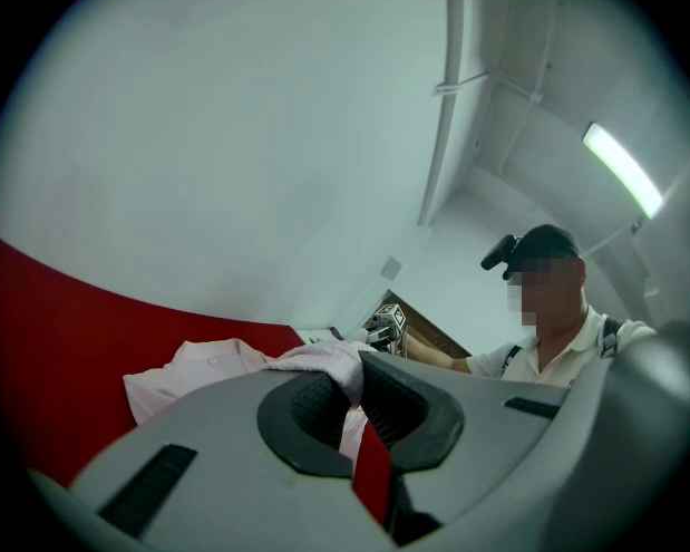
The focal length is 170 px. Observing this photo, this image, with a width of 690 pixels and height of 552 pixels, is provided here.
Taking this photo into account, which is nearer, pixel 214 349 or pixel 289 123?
pixel 289 123

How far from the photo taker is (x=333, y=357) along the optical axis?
0.10m

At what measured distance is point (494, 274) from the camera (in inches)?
57.06

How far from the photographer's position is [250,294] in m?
0.54

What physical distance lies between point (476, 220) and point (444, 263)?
2.546 ft

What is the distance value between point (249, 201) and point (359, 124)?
0.39 m

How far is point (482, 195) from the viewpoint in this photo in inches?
64.46

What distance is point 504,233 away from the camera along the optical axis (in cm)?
152.5

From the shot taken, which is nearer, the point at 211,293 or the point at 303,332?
the point at 211,293

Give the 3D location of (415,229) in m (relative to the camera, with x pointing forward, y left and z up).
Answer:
(1.611, -0.721, 0.482)

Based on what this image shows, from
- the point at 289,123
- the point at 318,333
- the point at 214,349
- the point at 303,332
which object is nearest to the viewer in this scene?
the point at 289,123

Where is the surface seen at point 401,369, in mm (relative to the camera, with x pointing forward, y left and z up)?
(80, -29, -50)

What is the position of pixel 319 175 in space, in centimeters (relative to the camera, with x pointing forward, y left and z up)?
(44.3, 7.7, 29.1)

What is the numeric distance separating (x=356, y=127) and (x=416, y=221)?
1.33 metres

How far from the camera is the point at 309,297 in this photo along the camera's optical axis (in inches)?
34.51

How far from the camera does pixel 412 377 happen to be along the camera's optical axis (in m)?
0.07

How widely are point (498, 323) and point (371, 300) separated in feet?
4.46

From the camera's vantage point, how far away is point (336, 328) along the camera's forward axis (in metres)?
1.52

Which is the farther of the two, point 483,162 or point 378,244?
point 483,162

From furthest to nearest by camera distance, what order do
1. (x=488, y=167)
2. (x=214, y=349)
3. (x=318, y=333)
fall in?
(x=488, y=167)
(x=318, y=333)
(x=214, y=349)

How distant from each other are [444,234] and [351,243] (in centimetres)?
139.8

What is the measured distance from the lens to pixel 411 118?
51.8 centimetres

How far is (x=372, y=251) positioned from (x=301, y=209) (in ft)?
2.43
